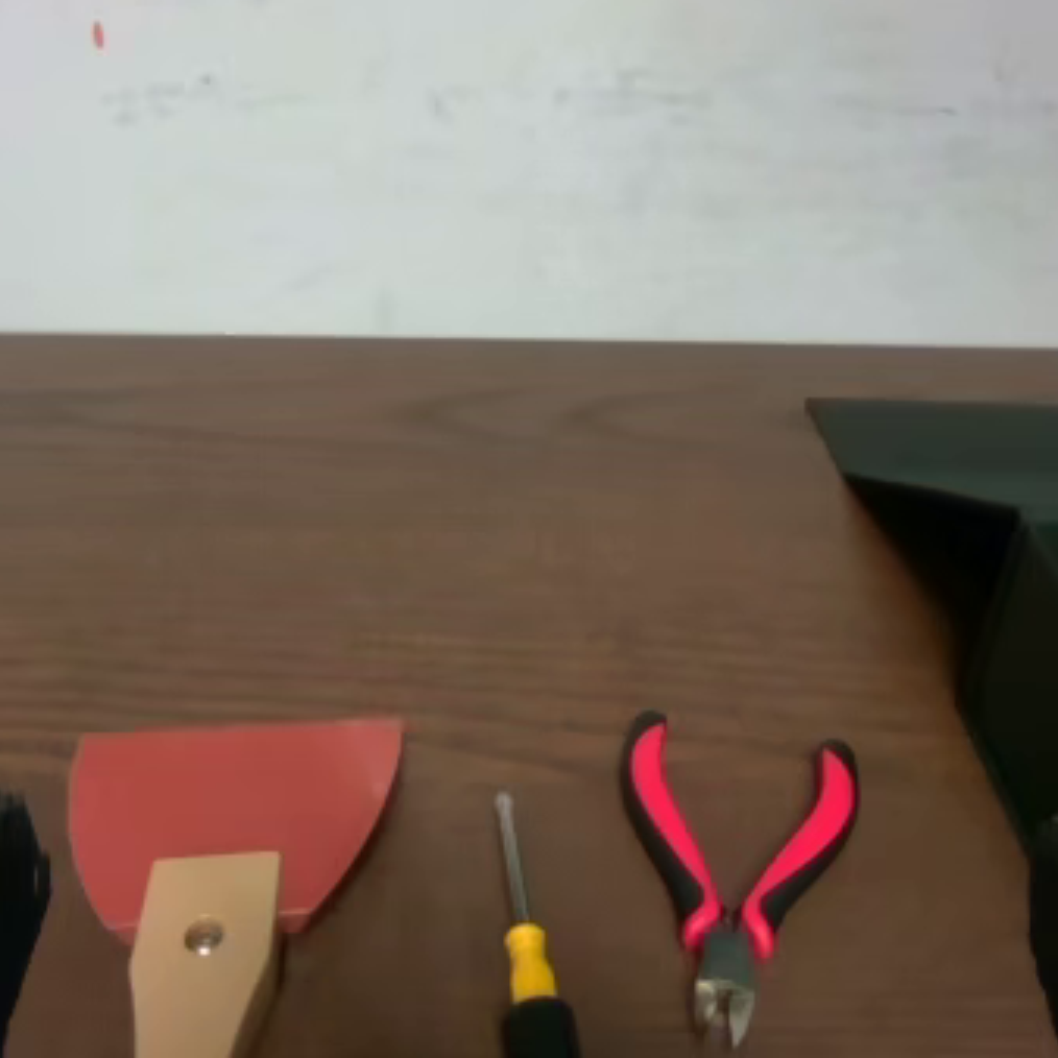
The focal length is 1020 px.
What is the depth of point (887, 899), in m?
0.290
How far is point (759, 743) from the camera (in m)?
0.342
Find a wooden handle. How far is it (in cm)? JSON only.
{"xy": [205, 943], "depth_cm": 25.7}
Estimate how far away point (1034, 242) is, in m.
0.639
